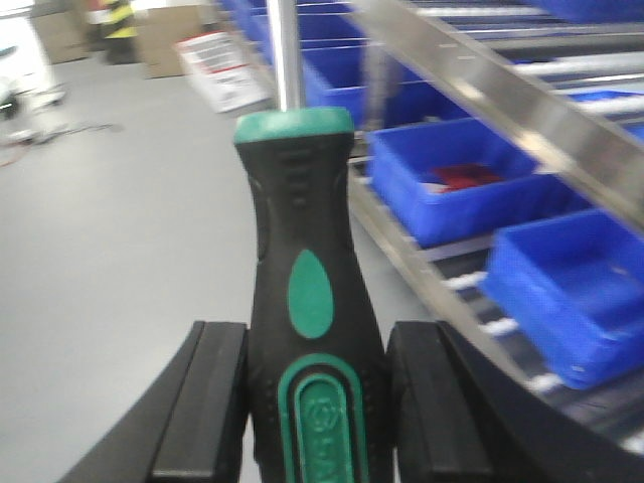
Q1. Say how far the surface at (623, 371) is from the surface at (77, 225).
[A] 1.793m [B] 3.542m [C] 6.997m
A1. [A] 1.793m

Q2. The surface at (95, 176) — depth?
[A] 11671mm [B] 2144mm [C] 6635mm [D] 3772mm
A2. [B] 2144mm

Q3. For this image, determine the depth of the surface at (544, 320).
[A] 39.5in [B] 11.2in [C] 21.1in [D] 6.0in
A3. [A] 39.5in

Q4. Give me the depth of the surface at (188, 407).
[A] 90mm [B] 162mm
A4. [A] 90mm

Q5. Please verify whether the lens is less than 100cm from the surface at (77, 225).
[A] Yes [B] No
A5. [B] No

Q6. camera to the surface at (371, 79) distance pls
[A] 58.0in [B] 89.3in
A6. [A] 58.0in

